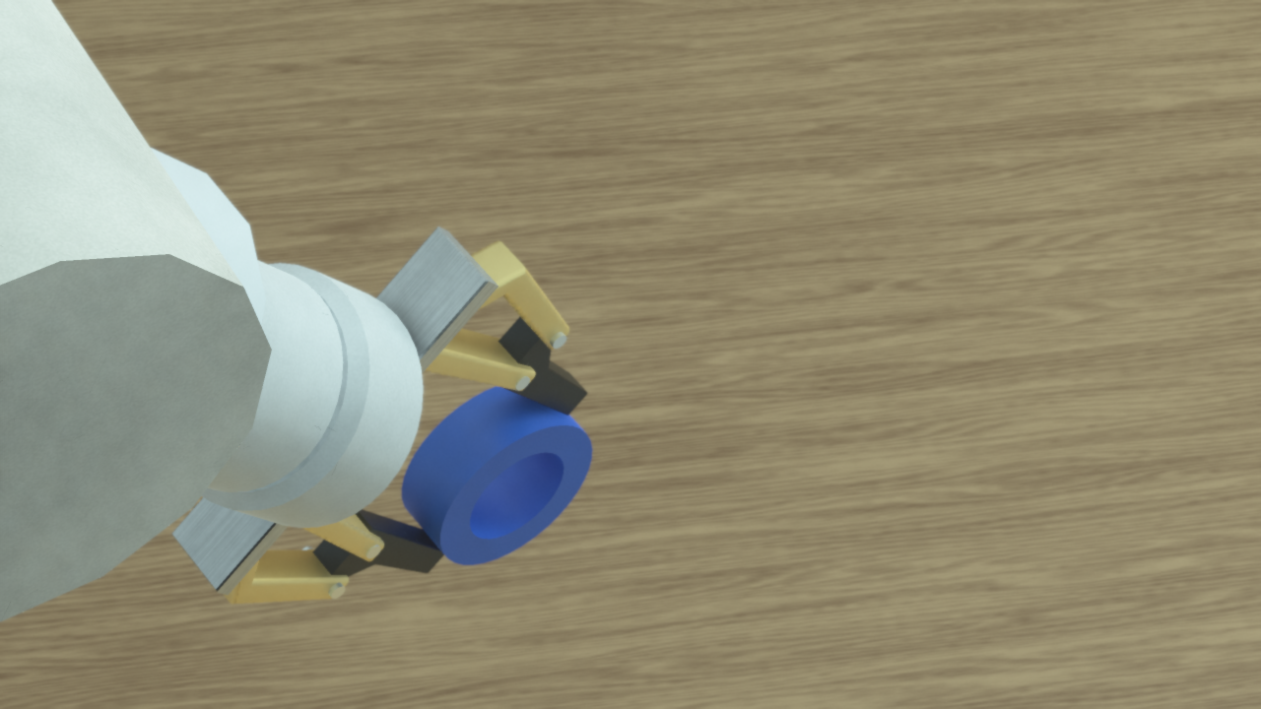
Determine whether the spot at pixel 926,227 is positioned farther from the camera than the spot at pixel 1,534. Answer yes or no. Answer: yes
What is the distance between the camera and the spot at pixel 86,130? Answer: The camera is 1.9 ft from the spot at pixel 86,130.
Can you tell how far the spot at pixel 954,332 is from the camera? Answer: Around 7.2 ft.
Find the distance between the spot at pixel 167,562 and the camera. Answer: That's 6.6 ft.
